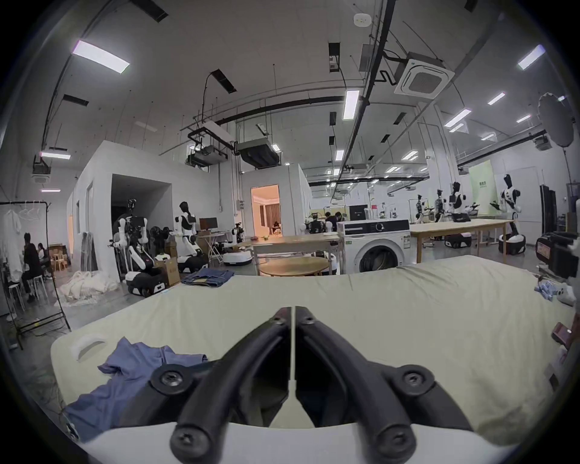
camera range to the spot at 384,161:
25.3 feet
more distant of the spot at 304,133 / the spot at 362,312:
the spot at 304,133
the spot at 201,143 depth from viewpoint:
14.9 feet
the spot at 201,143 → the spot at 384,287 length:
19.4 feet
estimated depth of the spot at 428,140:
15.0 feet
